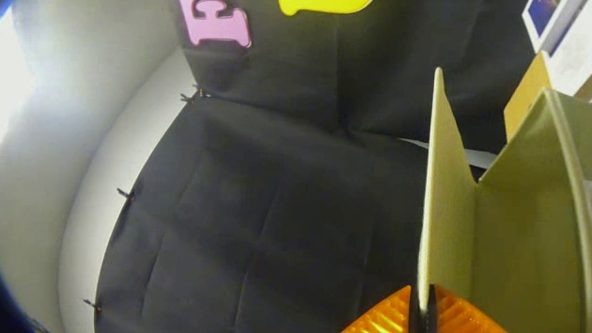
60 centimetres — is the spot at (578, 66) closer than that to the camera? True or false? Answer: True
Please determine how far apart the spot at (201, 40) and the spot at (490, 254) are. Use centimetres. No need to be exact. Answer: 124
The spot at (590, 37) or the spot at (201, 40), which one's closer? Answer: spot at (590, 37)
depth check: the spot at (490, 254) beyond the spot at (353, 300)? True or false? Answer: False
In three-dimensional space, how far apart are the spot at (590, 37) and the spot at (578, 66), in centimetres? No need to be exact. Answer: 5
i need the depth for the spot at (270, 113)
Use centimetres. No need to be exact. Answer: 120
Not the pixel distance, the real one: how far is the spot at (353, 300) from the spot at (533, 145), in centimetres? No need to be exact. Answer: 68
